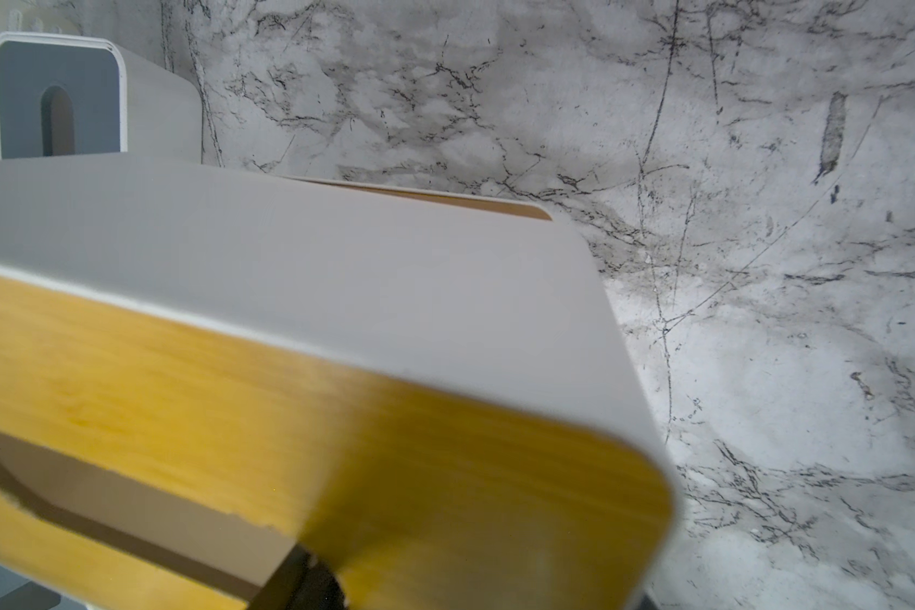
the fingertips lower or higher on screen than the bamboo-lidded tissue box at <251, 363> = Lower.
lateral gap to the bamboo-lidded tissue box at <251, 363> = Left by 2.9 centimeters.
